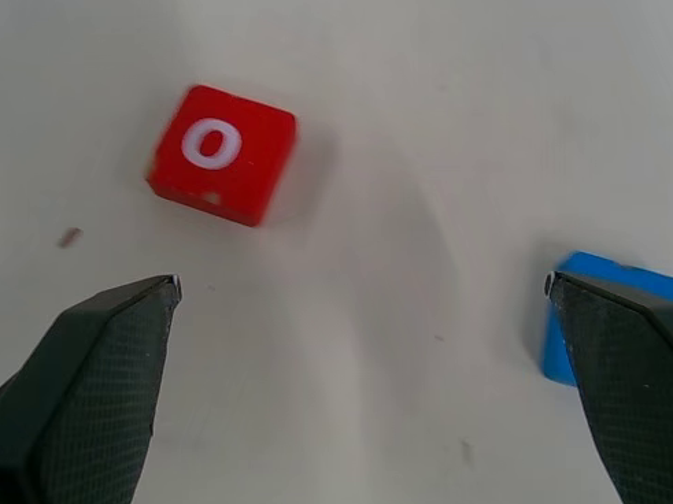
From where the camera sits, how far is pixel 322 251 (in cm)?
14.6

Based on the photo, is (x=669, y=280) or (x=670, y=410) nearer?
(x=670, y=410)

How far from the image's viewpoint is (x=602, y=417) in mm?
84

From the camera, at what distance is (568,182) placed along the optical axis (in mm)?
154

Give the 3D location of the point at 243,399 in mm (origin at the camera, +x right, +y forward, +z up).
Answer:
(-23, 133, -36)

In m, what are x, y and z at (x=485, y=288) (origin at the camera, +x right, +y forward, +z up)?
(0.040, 0.144, -0.010)

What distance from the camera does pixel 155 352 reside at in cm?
9.4

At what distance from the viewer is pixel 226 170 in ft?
0.456

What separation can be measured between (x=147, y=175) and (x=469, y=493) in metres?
0.112

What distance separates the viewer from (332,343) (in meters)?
0.139

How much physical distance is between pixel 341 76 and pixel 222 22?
41 mm

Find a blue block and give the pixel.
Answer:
[561, 355]

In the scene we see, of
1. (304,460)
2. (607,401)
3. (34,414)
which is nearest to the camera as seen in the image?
(34,414)

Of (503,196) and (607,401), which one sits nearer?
(607,401)

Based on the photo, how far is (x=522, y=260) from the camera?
0.481 ft

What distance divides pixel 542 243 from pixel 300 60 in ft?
0.290

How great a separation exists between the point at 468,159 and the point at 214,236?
75 mm

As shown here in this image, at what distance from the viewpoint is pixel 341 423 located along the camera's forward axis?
0.436ft
